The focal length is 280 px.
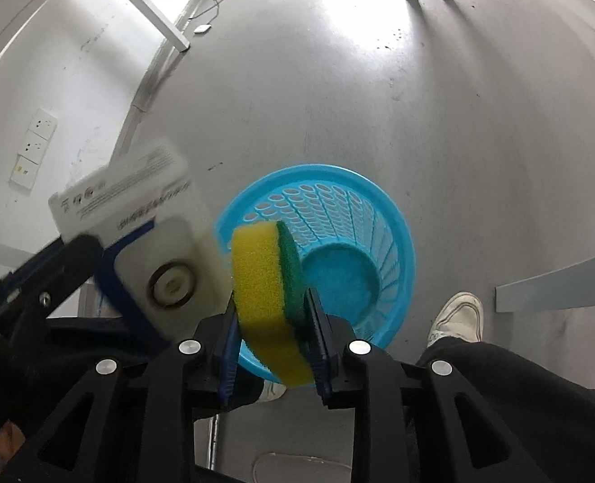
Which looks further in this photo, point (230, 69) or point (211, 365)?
point (230, 69)

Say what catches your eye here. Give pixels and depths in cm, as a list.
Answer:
- sponge [262,278]: 10.6 cm

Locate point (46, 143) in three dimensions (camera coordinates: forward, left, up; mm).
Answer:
(530, 743, 288)

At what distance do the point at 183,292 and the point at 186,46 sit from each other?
1.267 metres

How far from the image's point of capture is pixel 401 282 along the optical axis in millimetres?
275

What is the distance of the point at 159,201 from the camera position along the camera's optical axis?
11.3 centimetres

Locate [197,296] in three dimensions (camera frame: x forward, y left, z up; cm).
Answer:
(13.7, 5.2, -2.9)

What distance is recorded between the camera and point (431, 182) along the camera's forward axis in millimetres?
513

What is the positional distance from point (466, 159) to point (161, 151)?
59.0cm

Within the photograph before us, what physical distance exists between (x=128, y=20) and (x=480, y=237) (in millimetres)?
1408

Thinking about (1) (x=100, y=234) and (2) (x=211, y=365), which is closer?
(2) (x=211, y=365)

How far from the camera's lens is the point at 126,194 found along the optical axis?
4.12 inches

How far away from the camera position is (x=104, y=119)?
741 millimetres

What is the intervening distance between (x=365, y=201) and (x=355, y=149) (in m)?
0.299

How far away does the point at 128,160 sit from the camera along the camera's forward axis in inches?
4.35

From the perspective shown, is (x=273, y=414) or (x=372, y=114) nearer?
(x=273, y=414)

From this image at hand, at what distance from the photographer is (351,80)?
63.4 centimetres

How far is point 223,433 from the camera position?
503mm
